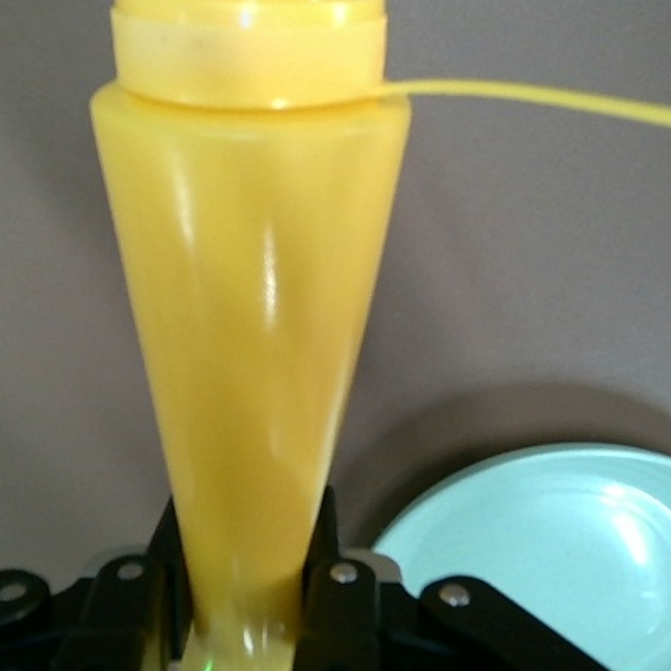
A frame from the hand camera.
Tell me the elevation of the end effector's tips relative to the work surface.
12.1 cm.
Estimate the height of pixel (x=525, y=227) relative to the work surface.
0.0 cm.
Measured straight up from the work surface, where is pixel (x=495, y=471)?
1.5 cm.
